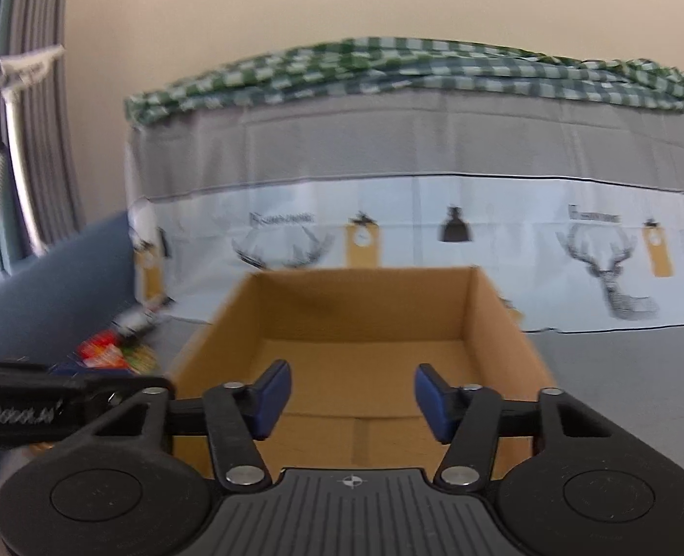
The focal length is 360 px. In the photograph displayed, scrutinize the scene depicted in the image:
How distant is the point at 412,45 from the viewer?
70.4 cm

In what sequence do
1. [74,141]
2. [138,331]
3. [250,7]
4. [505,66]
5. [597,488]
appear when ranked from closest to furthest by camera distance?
[597,488]
[138,331]
[505,66]
[250,7]
[74,141]

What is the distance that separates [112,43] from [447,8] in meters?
0.923

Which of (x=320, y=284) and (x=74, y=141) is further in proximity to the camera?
(x=74, y=141)

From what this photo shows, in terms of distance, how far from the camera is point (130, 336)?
1.544ft

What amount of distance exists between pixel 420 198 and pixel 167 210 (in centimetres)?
51.3

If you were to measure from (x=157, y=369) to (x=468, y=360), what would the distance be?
419mm

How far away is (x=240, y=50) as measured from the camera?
75.3cm

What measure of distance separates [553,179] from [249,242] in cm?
59.9

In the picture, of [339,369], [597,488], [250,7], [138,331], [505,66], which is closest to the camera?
[597,488]

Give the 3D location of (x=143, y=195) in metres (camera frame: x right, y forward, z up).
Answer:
(-0.401, 0.644, 0.167)

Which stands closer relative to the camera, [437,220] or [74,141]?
[437,220]

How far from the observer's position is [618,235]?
1.849 ft

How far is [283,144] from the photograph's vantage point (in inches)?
26.13

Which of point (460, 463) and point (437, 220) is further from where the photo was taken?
point (437, 220)

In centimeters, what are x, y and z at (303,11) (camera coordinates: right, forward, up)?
(-9.8, 70.5, 64.1)

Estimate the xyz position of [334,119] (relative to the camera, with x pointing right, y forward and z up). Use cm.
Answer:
(-1.6, 64.2, 29.9)

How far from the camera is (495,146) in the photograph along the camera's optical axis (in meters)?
0.614

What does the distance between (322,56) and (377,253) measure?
440mm

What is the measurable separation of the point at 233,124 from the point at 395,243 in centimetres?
39.9

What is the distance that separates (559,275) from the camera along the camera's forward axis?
1.875 feet

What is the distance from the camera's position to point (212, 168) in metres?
0.678

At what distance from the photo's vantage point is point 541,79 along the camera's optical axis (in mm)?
577
